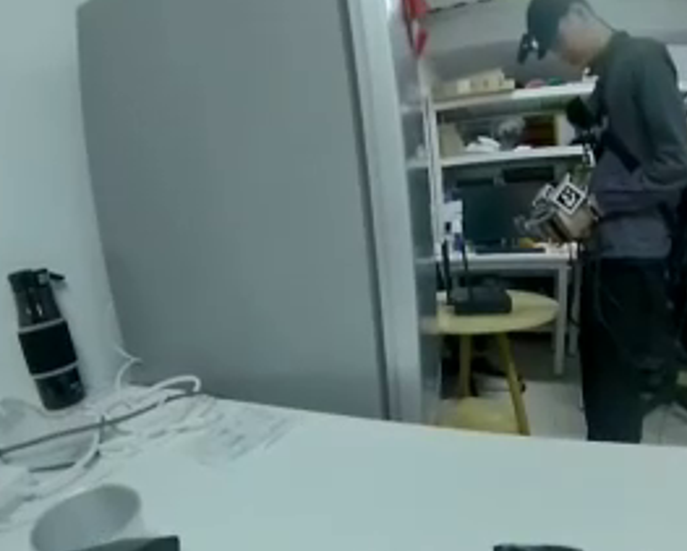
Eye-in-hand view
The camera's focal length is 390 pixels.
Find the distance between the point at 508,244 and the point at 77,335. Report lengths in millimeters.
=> 2711 mm
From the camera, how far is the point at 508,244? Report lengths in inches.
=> 108.7 in
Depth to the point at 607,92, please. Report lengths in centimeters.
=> 90.7 cm
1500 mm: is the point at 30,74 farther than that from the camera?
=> no
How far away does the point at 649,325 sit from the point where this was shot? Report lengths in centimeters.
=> 92.0 cm
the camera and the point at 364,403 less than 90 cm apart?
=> yes
